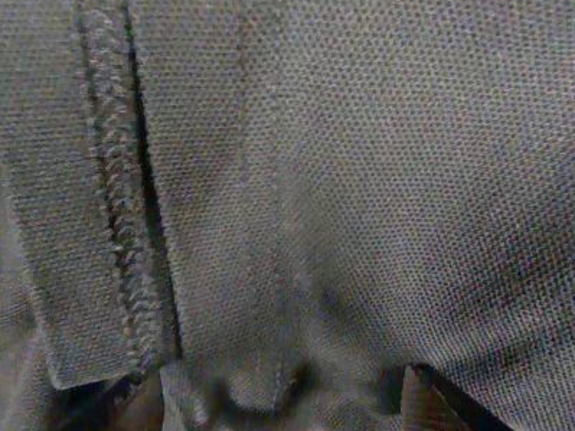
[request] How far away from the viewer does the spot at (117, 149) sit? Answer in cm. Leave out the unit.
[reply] 6.6
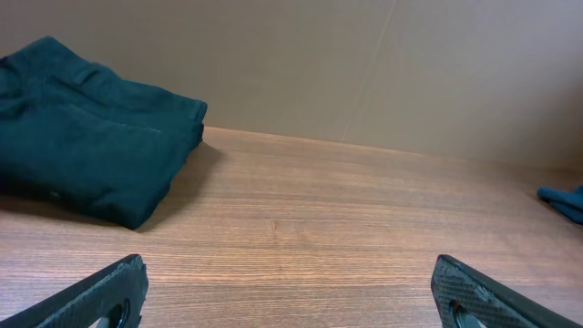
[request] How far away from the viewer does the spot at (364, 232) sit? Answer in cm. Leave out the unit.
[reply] 41.3
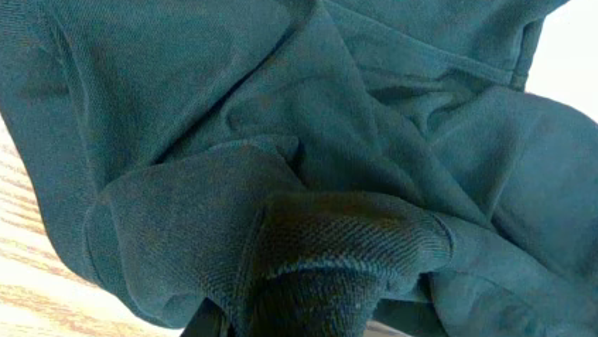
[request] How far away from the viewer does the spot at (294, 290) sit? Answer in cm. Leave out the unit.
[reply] 8.2
